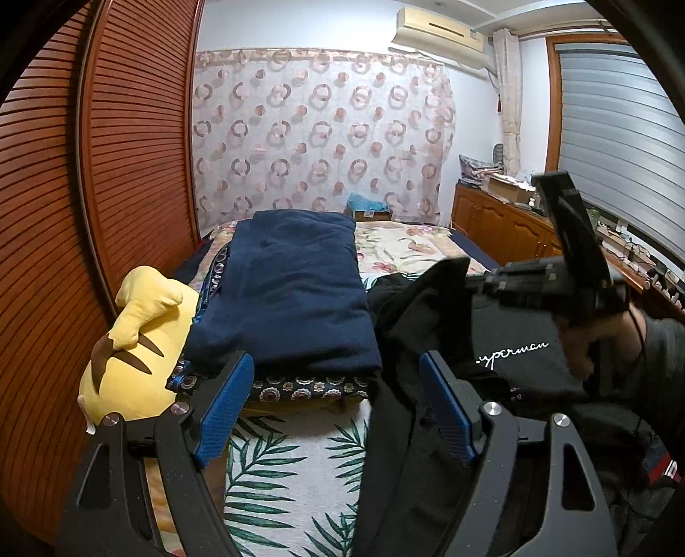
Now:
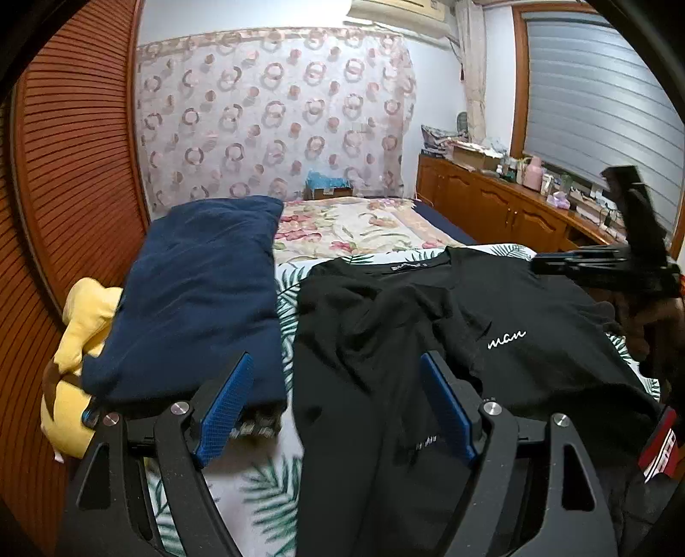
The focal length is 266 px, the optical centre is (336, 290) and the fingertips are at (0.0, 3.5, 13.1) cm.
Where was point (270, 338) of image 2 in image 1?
[364, 323]
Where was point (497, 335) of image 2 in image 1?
[523, 344]
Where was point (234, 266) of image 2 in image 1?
[334, 266]
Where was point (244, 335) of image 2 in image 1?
[347, 318]
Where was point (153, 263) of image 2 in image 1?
[251, 257]
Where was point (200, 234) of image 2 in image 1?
[294, 238]
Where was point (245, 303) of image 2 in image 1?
[347, 295]
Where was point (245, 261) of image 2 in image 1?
[342, 263]
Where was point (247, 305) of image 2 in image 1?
[348, 297]
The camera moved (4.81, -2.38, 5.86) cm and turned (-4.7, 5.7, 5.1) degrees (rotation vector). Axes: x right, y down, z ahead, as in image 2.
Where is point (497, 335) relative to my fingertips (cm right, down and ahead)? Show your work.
Match in image 1: (523, 344)
Lens distortion: too large to triangulate
Depth by eye ≈ 24.5 cm
Right of the camera ≈ 17.3 cm
Down from the camera ≈ 4.9 cm
From the fingertips = (right, down, depth) - fingertips = (17.3, 4.9, 24.5) - (0.0, 3.5, 13.1) = (17.3, 1.4, 11.4) cm
Between the fingers? no
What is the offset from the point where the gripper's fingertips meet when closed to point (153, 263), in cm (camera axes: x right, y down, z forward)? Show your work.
Match in image 1: (251, 257)
Lens distortion: too large to triangulate
Depth by eye ≈ 21.0 cm
Right of the camera ≈ -17.5 cm
Down from the camera ≈ -2.5 cm
From the fingertips = (right, down, depth) - fingertips = (-17.5, -2.5, 21.0) - (0.0, 3.5, 13.1) = (-17.5, -6.0, 7.9) cm
Between the fingers? no
